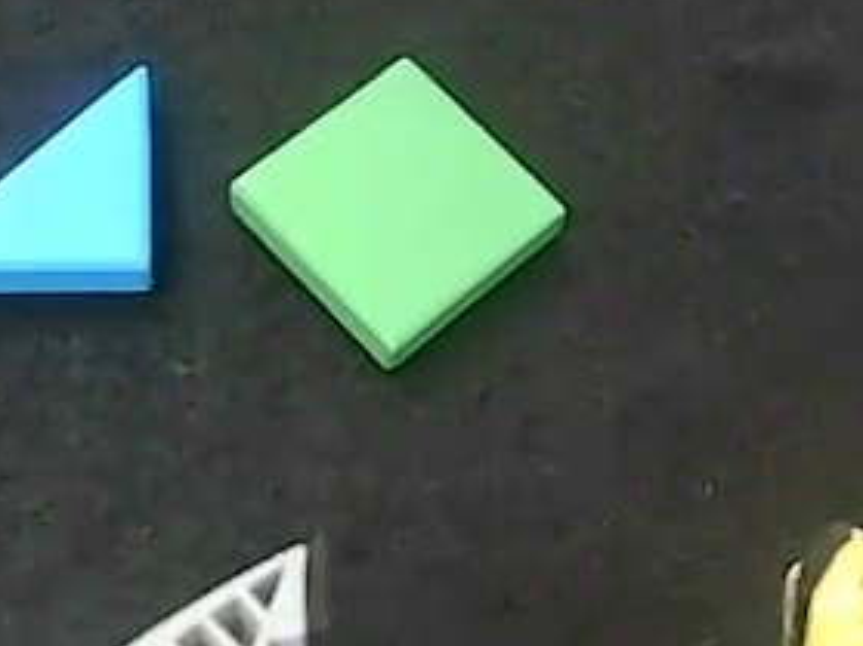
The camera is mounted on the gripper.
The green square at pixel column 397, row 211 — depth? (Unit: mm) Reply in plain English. Looking through the camera, the green square at pixel column 397, row 211 is about 199 mm away.
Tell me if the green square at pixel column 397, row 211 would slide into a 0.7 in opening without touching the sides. No
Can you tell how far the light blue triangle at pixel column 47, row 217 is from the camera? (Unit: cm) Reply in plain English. Looking through the camera, the light blue triangle at pixel column 47, row 217 is about 19.4 cm away.
